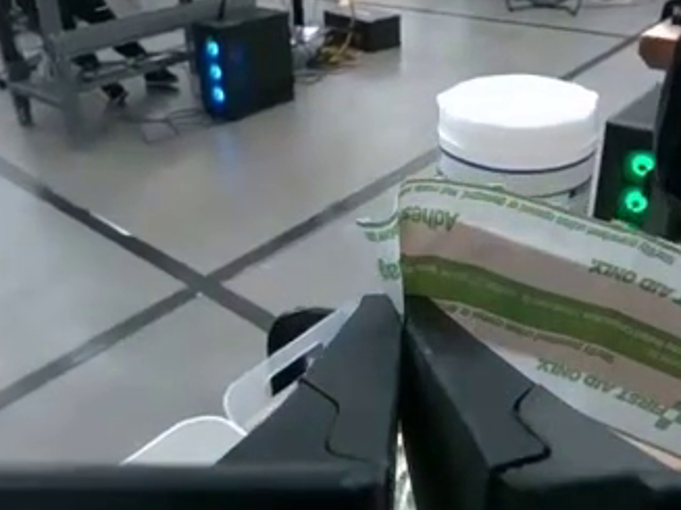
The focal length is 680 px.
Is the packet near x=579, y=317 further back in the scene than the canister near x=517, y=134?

no

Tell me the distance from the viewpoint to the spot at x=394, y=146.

That's 313 cm.

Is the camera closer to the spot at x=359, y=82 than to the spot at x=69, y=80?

no

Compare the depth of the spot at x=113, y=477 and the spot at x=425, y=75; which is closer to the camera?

The spot at x=113, y=477 is nearer.

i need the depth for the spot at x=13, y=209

Around 276 cm.

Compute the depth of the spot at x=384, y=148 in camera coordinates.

Around 311 cm.

